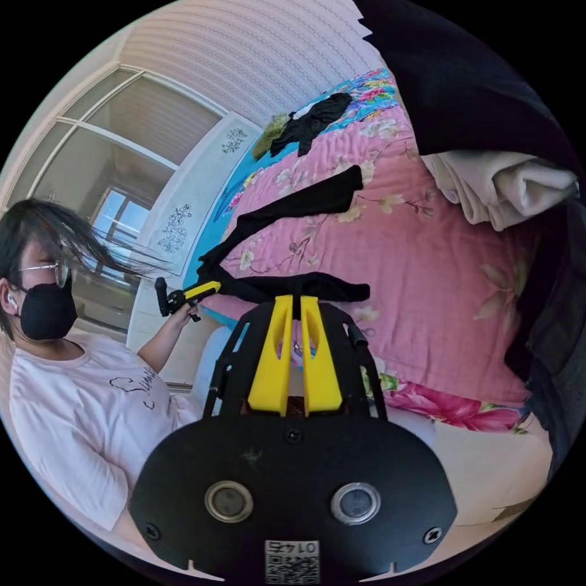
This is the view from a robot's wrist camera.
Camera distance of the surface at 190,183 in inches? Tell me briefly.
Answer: Close to 54.1 in.
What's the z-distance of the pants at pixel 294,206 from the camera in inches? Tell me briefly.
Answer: Roughly 24.1 in.
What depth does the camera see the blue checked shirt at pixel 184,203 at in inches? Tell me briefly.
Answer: I can't answer that: there isn't a blue checked shirt in the photo.
